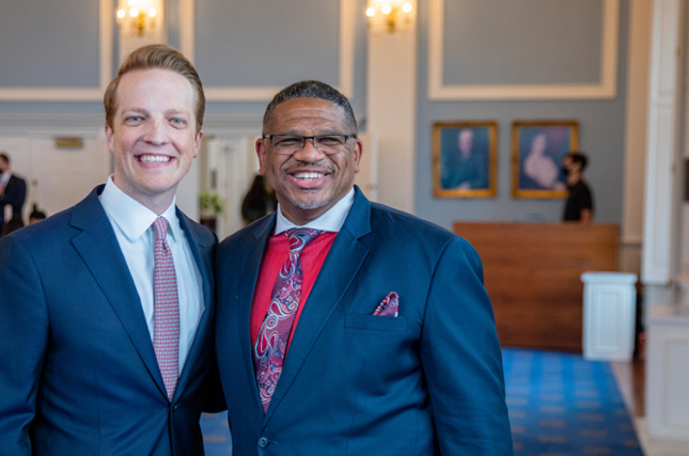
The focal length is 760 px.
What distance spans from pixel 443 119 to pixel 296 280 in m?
8.90

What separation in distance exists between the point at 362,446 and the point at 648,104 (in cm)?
808

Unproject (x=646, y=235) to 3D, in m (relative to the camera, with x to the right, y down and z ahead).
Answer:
(3.23, 0.08, 8.33)

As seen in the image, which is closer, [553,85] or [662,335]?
[662,335]

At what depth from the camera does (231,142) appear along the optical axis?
15209mm

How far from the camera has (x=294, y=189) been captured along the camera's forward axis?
178 cm

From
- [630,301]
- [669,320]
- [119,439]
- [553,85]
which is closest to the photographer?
[119,439]

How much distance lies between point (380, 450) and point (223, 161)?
13.2 m

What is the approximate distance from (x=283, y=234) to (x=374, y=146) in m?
8.05

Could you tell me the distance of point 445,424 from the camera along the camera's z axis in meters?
1.66

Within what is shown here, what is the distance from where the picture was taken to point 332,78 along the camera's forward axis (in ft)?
34.8

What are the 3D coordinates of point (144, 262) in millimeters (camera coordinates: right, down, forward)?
(-470, 80, 1771)

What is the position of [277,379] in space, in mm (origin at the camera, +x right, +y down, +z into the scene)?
(-151, 340, 1693)

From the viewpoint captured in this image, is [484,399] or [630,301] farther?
[630,301]

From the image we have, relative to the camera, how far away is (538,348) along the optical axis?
27.5 feet

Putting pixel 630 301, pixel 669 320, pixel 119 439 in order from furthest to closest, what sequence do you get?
pixel 630 301 → pixel 669 320 → pixel 119 439

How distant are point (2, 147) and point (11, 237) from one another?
1045cm

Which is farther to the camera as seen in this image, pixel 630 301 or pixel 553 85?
pixel 553 85

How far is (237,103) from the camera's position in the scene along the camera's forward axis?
35.3 feet

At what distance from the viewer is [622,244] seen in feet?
32.7

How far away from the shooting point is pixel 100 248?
5.50 feet

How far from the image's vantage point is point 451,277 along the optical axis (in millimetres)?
1669

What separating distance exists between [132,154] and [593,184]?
9219 millimetres
